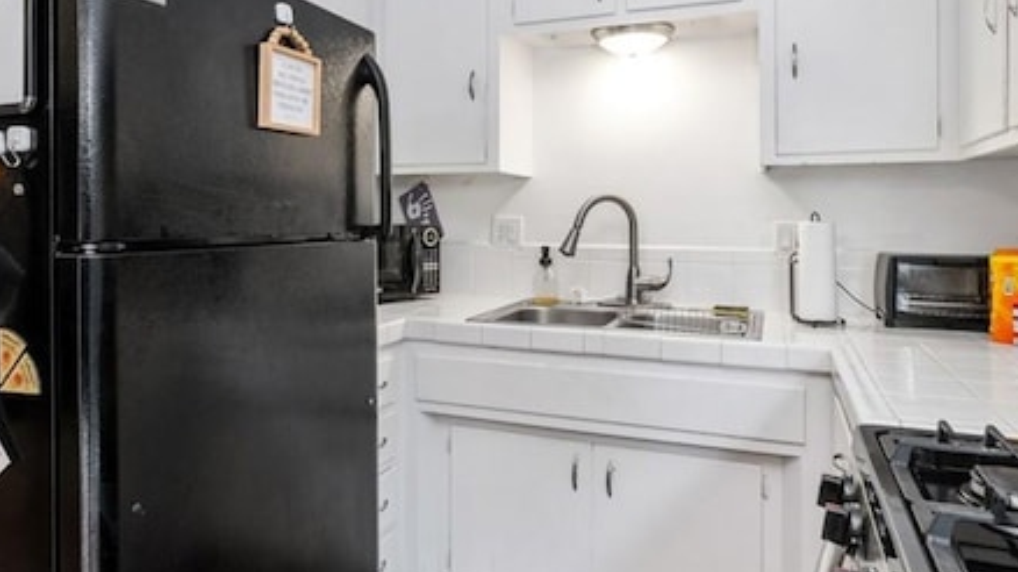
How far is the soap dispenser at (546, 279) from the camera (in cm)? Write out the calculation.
Edges: (542, 246), (548, 306)
Actual span ≈ 21.2 cm
Span in the image = sqrt((548 - 542)^2 + (306 - 246)^2) = 60 px
Focal length ≈ 680 px
Depth = focal length * actual span / span in the image = 680 * 21.2 / 60 = 240.3 cm
